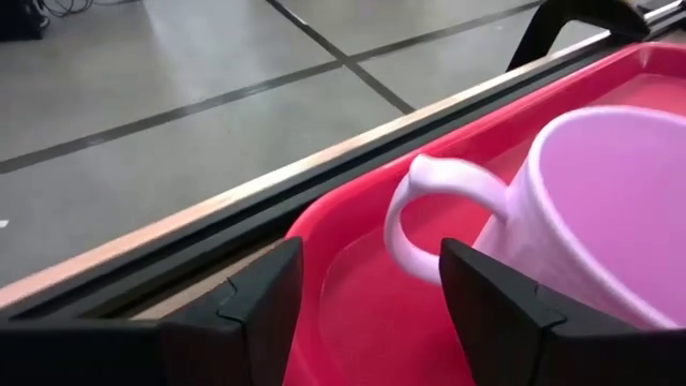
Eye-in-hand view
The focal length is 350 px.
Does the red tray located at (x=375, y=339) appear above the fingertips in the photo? No.
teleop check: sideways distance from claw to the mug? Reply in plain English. The lateral shift required before the jaws line up with the mug is 81 millimeters to the right.
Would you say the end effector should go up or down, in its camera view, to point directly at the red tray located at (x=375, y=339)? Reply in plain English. In the camera picture, the vertical way to aim at the red tray is down.
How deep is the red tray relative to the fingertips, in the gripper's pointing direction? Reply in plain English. The fingertips would come level with the red tray after a forward move of 25 millimeters.
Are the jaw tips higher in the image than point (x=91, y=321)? Yes.
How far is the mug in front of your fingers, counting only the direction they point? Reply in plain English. For the fingertips to be even with the mug, the arm must advance 23 millimeters.
